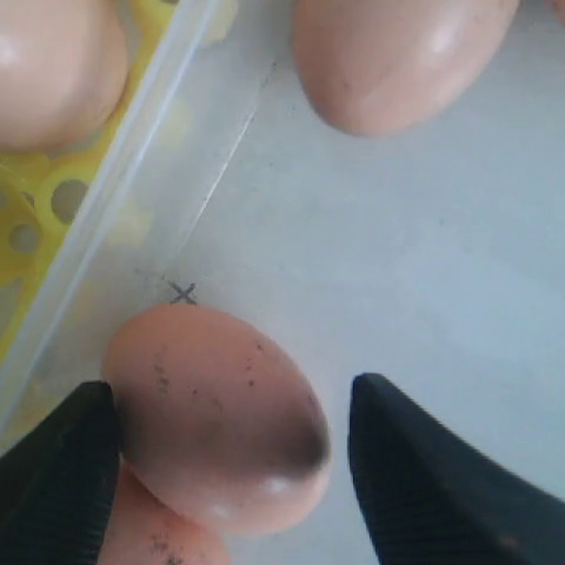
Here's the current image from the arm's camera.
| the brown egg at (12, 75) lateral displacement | 4 centimetres to the left. |
